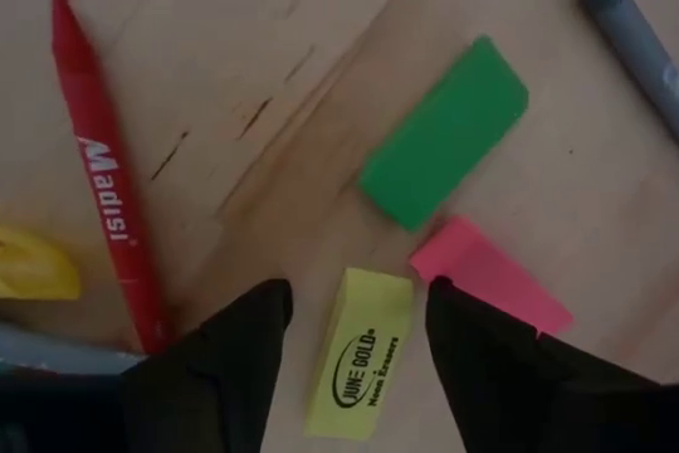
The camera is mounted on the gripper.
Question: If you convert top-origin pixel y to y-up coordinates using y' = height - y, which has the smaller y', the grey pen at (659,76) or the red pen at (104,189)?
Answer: the red pen

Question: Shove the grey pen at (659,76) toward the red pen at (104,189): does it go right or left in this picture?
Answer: left

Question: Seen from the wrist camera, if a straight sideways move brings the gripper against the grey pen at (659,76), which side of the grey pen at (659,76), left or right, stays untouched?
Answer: right

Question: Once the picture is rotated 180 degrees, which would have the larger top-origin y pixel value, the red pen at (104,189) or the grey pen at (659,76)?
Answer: the grey pen

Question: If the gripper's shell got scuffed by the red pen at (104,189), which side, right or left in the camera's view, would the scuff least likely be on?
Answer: right

